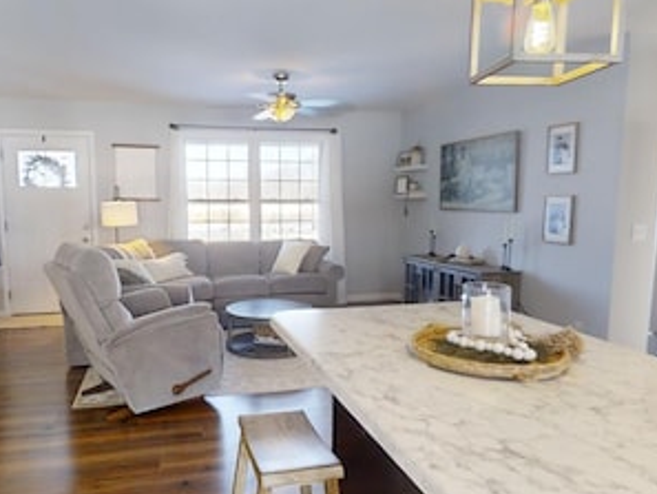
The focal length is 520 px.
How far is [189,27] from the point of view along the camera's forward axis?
317 centimetres

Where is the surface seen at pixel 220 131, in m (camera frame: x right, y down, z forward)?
(-1.31, -1.35, 6.00)

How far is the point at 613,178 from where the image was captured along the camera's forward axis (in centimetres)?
377

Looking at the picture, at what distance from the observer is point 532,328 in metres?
1.79

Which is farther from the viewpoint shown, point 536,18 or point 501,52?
point 501,52

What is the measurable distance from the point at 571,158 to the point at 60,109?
5002mm

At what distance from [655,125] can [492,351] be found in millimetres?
3152

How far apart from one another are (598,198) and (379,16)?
205 centimetres

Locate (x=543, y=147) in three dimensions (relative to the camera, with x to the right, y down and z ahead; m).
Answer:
(1.69, -0.80, 4.40)

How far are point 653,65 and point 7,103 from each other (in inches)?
229

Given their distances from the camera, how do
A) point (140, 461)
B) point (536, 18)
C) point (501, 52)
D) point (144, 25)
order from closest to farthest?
1. point (536, 18)
2. point (140, 461)
3. point (144, 25)
4. point (501, 52)

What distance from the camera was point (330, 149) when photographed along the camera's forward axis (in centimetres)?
638

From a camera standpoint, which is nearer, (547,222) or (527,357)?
(527,357)

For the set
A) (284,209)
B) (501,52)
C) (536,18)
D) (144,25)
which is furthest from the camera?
(284,209)

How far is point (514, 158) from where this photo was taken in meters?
4.69

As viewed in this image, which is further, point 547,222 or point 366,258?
point 366,258

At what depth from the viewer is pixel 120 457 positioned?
2.55m

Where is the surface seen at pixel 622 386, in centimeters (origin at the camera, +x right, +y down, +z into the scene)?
(67, 33, 128)

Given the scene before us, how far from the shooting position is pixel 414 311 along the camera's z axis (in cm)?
206

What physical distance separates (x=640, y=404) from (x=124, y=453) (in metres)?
2.36

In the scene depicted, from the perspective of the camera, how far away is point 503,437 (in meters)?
0.98

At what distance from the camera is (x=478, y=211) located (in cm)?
524

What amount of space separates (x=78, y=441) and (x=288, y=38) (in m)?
2.80
